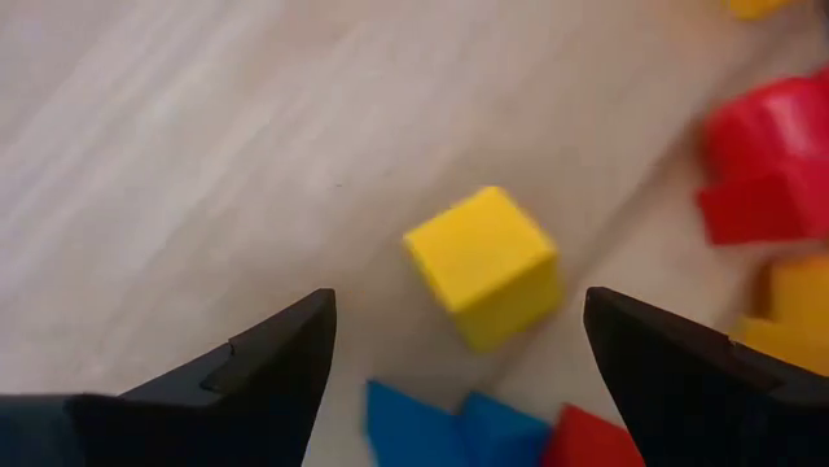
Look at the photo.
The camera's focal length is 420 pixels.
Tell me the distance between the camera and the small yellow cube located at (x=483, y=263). 0.10 metres
